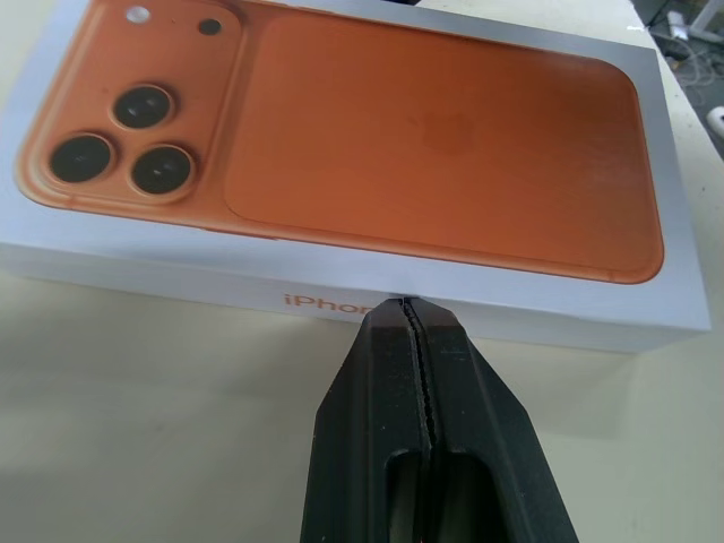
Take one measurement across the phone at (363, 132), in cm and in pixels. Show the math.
Real size ≈ 15.0 cm
Endpoints: (49, 92), (649, 169)
Size in pixels = sqrt((649 - 49)^2 + (169 - 92)^2) = 605 px
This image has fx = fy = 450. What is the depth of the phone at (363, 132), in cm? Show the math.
Depth = focal length * real size / size in pixels = 450 * 15.0 / 605 = 11.2 cm
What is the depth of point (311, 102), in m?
0.110
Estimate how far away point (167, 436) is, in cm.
10.2
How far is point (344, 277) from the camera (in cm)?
9.6
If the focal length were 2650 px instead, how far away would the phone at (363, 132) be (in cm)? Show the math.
Depth = focal length * real size / size in pixels = 2650 * 15.0 / 605 = 65.7 cm
